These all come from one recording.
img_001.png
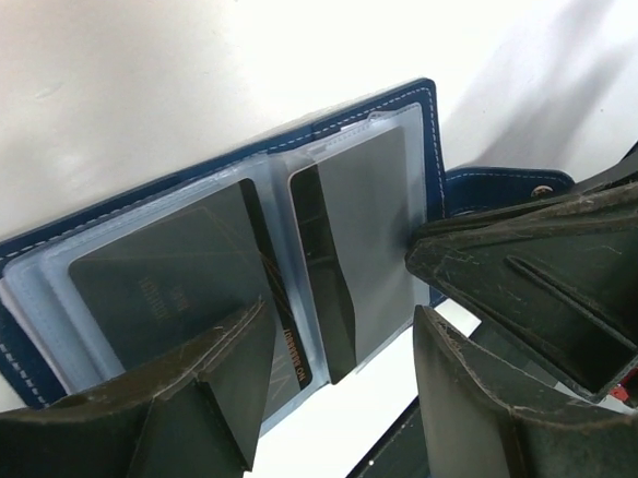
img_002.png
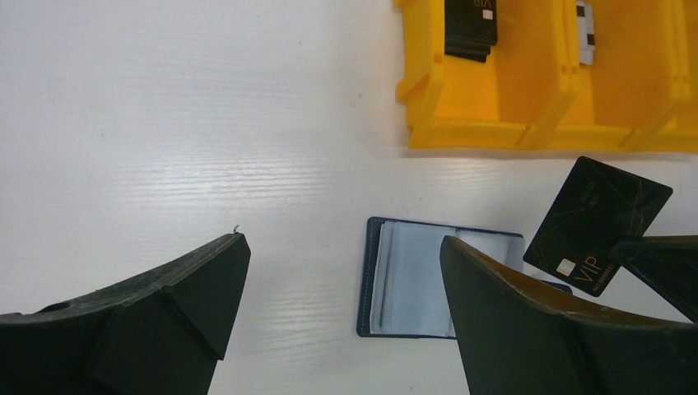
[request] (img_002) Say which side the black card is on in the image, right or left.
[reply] right
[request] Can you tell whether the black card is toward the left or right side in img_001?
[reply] left
